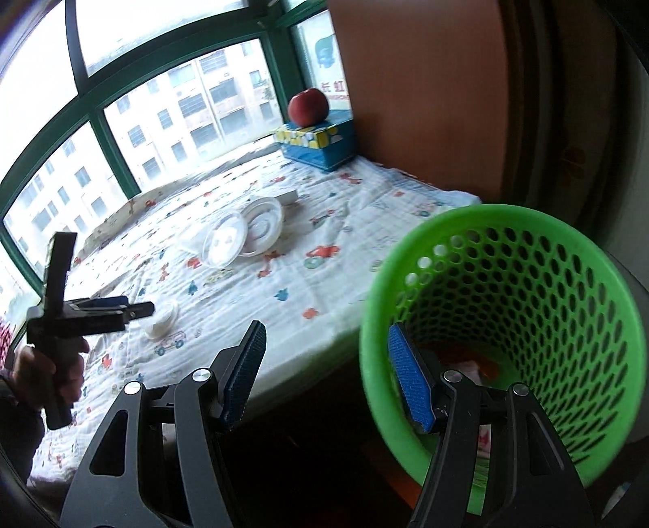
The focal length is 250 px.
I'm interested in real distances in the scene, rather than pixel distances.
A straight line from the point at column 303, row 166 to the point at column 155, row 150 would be fifty-three centimetres long.
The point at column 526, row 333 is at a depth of twenty-five centimetres.
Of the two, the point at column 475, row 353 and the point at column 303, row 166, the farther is the point at column 303, row 166.
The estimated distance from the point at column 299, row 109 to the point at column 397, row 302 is forty-four centimetres.
